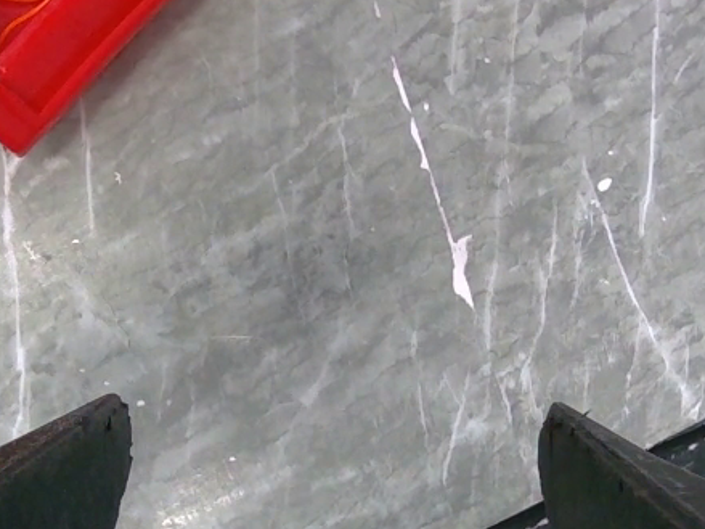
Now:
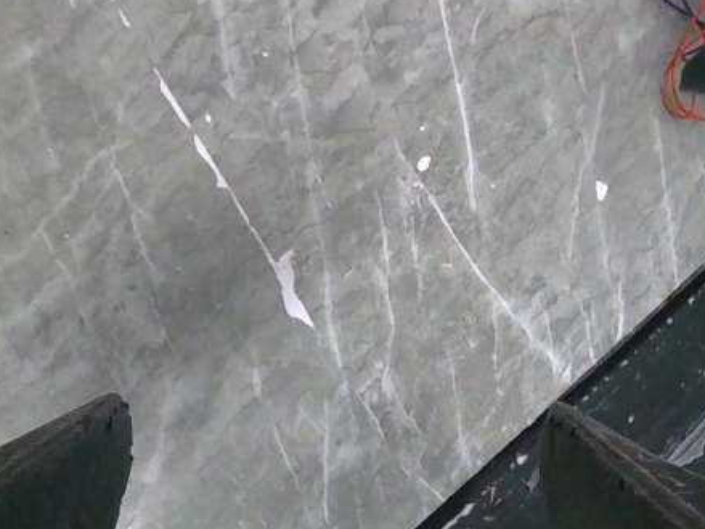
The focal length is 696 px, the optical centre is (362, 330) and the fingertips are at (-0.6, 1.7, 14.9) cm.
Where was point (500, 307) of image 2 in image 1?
[644, 332]
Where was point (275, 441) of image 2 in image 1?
[417, 398]
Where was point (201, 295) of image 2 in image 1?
[385, 256]
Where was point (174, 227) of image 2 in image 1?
[377, 193]
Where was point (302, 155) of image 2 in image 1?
[498, 154]
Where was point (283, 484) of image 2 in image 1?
[414, 438]
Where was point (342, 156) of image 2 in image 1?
[533, 163]
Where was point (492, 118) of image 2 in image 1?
[678, 155]
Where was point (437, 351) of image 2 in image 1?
[577, 357]
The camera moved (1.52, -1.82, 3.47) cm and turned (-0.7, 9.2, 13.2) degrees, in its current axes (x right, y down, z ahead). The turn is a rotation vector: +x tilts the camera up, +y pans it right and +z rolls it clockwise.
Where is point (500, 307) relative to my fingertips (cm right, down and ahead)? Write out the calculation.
Match in image 1: (644, 332)
Lens distortion: small
Without the rotation = (644, 332) rotated by (0.7, -9.2, -13.2) degrees = (514, 275)
Shift in y = 275 - 307 = -32 px
Pixels from centre = 275 - 330 = -55 px
Depth = (focal length × move down - pixels from centre × move ahead) / shift = (696 × (-1.82) - (-55) × 3.47) / (-32) = (-1266.72 - (-190.85)) / (-32) = -1075.87 / (-32) = 33.6 cm
Right of the camera = (x - centre x) × depth / focal length = (500 - 362) × 33.6 / 696 = 6.7 cm
Down from the camera = (y - centre y) × depth / focal length = (307 - 330) × 33.6 / 696 = -1.1 cm
Offset = (right, down, depth) - fingertips = (6.7, -1.1, 33.6) - (-0.6, 1.7, 14.9) = (7.3, -2.8, 18.7) cm
Is that point where the fingertips would close? no
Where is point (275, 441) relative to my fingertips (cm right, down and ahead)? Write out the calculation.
Match in image 1: (417, 398)
Lens distortion: small
Without the rotation = (417, 398) rotated by (0.7, -9.2, -13.2) degrees = (319, 388)
Shift in y = 388 - 441 = -53 px
Pixels from centre = 388 - 330 = 58 px
Depth = (focal length × move down - pixels from centre × move ahead) / shift = (696 × (-1.82) - 58 × 3.47) / (-53) = (-1266.72 - 201.26) / (-53) = -1467.98 / (-53) = 27.7 cm
Right of the camera = (x - centre x) × depth / focal length = (275 - 362) × 27.7 / 696 = -3.5 cm
Down from the camera = (y - centre y) × depth / focal length = (441 - 330) × 27.7 / 696 = 4.4 cm
Offset = (right, down, depth) - fingertips = (-3.5, 4.4, 27.7) - (-0.6, 1.7, 14.9) = (-2.9, 2.7, 12.8) cm
Is that point where the fingertips would close? no
